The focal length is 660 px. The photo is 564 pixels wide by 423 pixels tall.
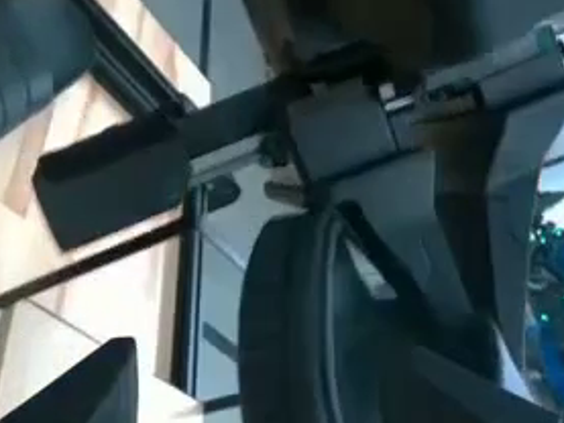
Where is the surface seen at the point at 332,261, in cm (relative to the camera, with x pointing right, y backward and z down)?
(1.1, -15.0, 1.1)

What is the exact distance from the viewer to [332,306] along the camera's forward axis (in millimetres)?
144

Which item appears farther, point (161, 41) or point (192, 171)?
point (161, 41)

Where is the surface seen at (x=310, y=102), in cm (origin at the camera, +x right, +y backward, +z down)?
(0.6, -15.9, -2.5)

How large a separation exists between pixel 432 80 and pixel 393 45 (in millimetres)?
52

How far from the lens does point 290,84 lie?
0.17 m

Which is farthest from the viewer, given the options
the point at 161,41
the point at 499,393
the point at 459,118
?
the point at 161,41

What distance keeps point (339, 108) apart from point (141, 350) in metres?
0.43

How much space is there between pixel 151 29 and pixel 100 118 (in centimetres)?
19.6

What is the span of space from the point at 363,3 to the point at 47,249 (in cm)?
40.9

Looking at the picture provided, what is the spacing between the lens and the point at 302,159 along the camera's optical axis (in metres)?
0.16

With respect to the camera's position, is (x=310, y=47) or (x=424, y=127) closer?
(x=310, y=47)

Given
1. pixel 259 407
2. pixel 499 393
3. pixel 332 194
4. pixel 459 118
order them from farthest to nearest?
pixel 459 118 > pixel 332 194 > pixel 259 407 > pixel 499 393

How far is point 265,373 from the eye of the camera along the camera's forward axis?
133 millimetres

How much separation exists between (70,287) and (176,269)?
160 millimetres

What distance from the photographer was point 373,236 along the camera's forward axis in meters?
0.17

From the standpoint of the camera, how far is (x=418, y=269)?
0.555ft

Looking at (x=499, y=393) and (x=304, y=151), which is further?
(x=304, y=151)

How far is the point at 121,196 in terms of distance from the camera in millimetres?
144

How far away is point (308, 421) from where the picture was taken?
0.13 metres

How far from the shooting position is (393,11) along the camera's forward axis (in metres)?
0.12

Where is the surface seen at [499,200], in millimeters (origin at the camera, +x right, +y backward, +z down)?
(54, -173, -3)

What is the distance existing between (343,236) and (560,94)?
61mm
